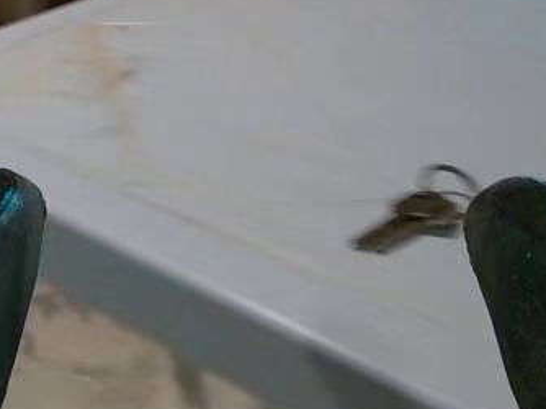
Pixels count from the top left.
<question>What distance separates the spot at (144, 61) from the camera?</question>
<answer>roughly 41.1 cm</answer>
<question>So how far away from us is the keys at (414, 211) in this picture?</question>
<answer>roughly 29.3 cm</answer>
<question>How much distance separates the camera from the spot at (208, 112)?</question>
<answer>roughly 36.2 cm</answer>
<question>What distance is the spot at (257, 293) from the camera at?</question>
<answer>roughly 24.7 cm</answer>
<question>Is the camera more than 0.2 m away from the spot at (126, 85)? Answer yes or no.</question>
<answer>yes</answer>
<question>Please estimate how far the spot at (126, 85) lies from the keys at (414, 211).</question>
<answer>roughly 18.5 cm</answer>
